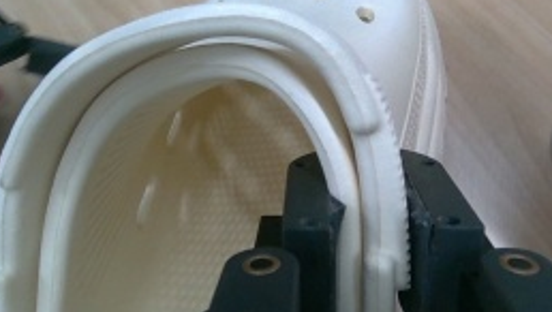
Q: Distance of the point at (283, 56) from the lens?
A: 93 mm, roughly.
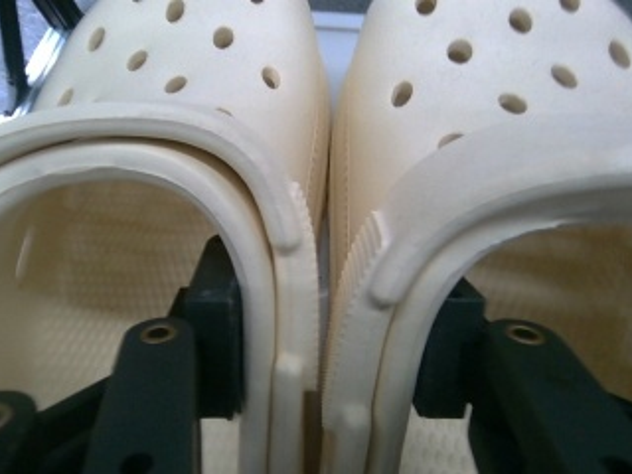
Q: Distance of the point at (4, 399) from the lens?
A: 54 mm, roughly.
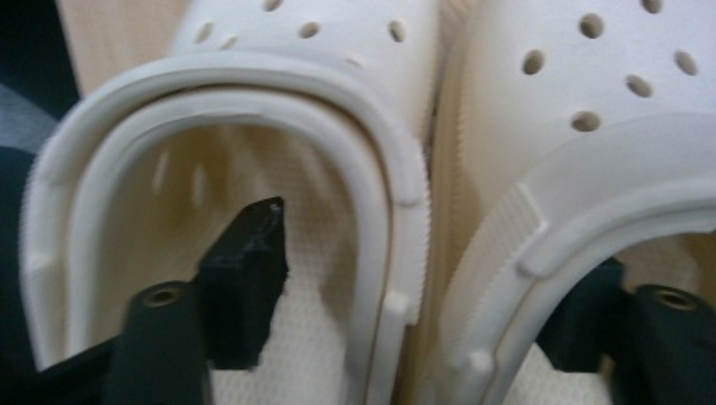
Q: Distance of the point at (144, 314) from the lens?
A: 61 mm, roughly.
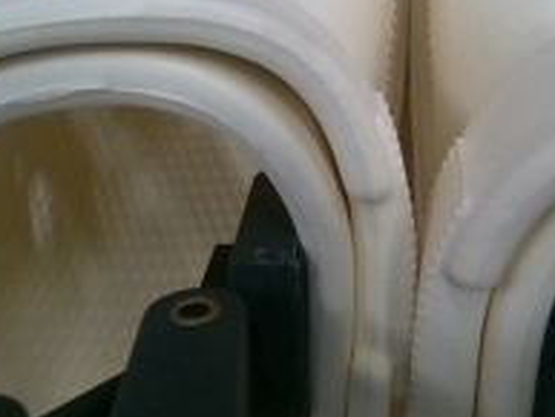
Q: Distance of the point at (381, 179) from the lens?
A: 80 mm, roughly.
